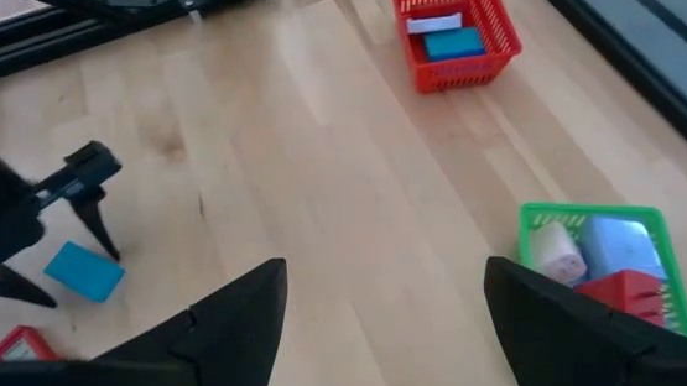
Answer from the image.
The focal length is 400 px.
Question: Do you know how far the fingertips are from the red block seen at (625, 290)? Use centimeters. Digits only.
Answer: 23

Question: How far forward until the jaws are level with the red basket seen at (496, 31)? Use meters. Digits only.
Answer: 0.38

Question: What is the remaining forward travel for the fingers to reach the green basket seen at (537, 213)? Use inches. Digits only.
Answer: 8

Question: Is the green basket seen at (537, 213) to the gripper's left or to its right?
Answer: right

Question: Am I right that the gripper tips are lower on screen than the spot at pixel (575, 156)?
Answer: yes

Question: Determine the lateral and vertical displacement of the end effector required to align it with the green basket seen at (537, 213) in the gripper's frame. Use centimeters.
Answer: right 14 and down 7

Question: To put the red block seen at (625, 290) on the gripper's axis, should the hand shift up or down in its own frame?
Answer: down

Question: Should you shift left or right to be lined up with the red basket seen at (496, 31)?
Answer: right

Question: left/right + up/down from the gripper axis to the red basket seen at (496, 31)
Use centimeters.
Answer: right 14 and up 8

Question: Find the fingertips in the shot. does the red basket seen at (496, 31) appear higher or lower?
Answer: higher

